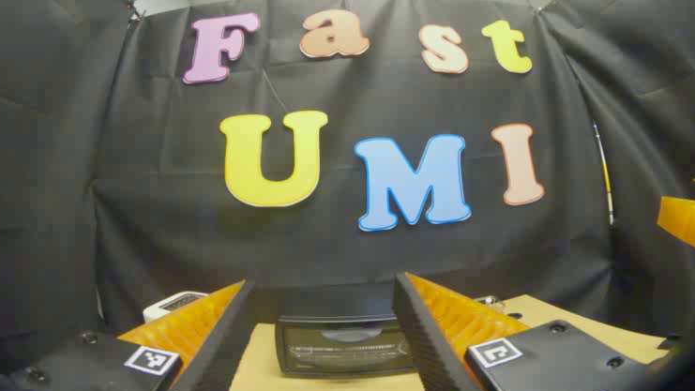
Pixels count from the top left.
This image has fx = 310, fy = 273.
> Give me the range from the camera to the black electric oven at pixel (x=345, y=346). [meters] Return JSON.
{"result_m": 0.570}
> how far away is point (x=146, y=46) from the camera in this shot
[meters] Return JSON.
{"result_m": 0.912}
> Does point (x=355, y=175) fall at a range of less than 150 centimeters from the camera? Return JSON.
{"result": true}
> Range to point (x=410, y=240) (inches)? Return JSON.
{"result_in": 35.9}
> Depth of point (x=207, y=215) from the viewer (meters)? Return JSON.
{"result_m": 0.878}
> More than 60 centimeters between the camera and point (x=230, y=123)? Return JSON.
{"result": true}
